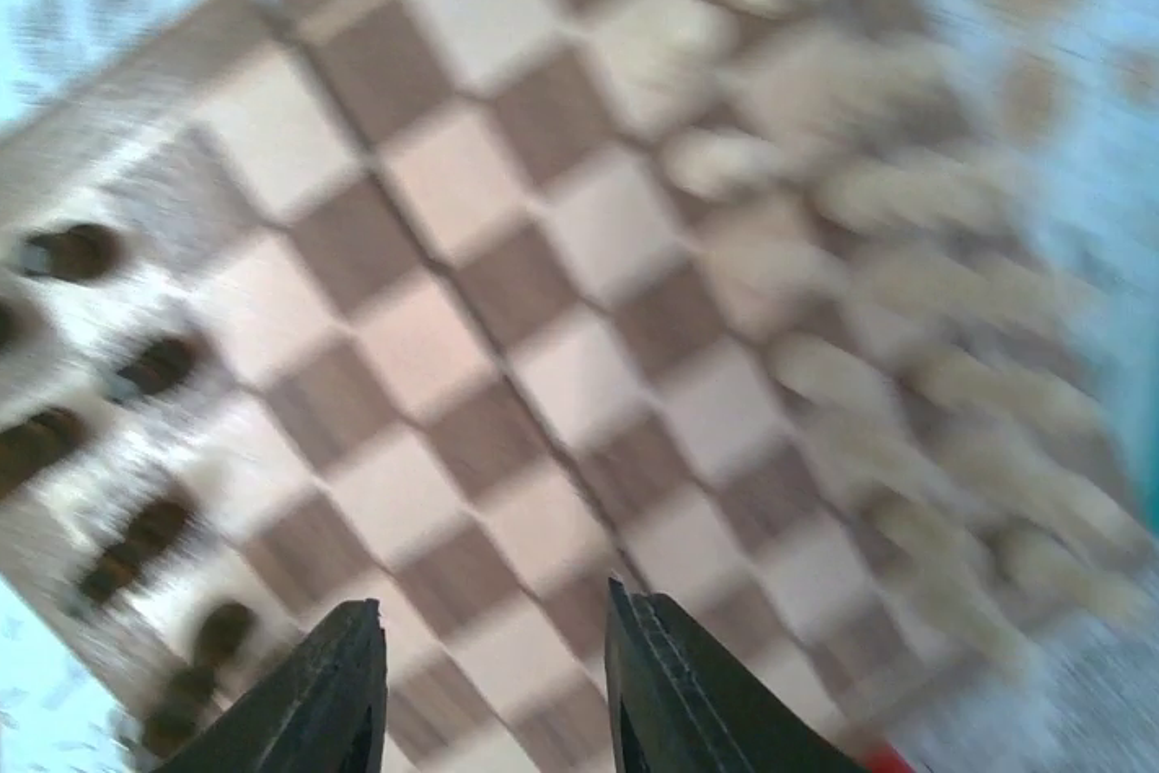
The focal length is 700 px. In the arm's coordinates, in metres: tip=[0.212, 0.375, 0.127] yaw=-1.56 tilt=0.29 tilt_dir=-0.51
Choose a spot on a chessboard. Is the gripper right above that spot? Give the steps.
Chessboard: pixel (486, 418)
Where the gripper would land: (463, 446)
Gap right in the picture: about 0.006 m
Gap up in the picture: about 0.007 m
Picture right, in the arm's axes = (cos(yaw), sin(yaw)) = (cos(-1.56), sin(-1.56)) = (0.011, -1.000)
Picture up, in the arm's axes = (-sin(yaw), cos(yaw)) = (1.000, 0.011)
Move = gap right * picture right + gap up * picture up = 0.006 * (0.011, -1.000) + 0.007 * (1.000, 0.011) = (0.007, -0.006) m
New position = tip + move = (0.212, 0.375) + (0.007, -0.006) = (0.219, 0.369) m
Length of the move = sqrt(0.007^2 + (-0.006)^2) = 0.009 m
Lined up (within 0.02 m)? 0.009 < 0.02, so yes
